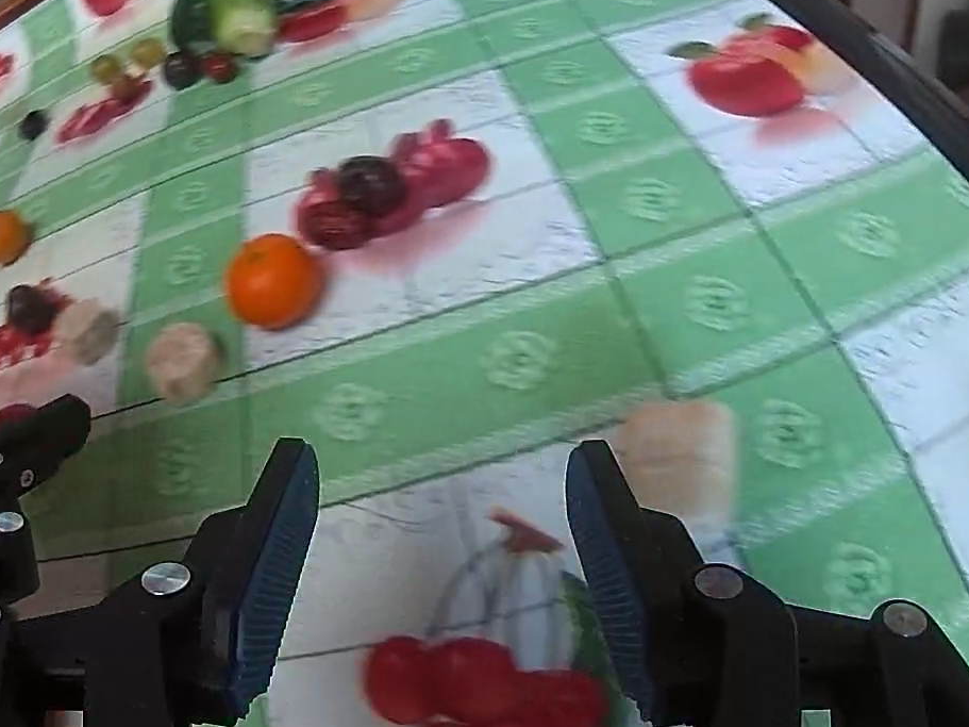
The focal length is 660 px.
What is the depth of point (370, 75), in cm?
34.3
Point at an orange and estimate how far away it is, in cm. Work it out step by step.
Pixel: (277, 279)
Endpoints: (238, 250), (308, 315)
Span in the image = √((308 − 238)² + (315 − 250)²) = 96 px
Actual span ≈ 3.5 cm
Depth = focal length × actual span ÷ span in the image = 660 × 3.5 ÷ 96 = 24.1 cm
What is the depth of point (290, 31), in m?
0.411
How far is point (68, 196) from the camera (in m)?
0.357
